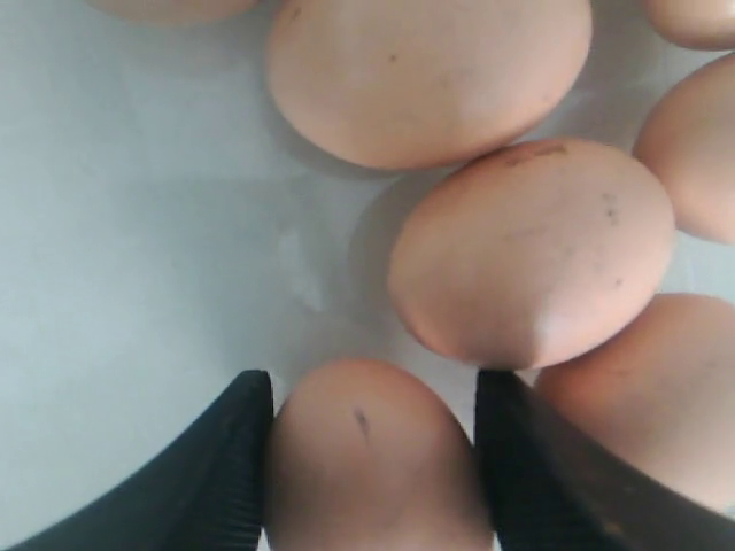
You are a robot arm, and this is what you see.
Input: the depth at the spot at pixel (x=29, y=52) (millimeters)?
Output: It's 109 millimeters away.
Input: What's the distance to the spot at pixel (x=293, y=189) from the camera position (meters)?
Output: About 0.123 meters from the camera.
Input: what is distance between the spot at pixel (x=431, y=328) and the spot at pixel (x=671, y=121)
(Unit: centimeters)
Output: Straight line: 6.7 centimeters.
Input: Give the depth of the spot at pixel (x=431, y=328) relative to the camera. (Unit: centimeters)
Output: 9.4 centimeters from the camera.
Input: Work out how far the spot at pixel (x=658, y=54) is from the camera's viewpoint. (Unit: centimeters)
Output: It's 13.7 centimeters away.
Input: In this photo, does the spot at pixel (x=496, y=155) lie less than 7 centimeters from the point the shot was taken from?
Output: no
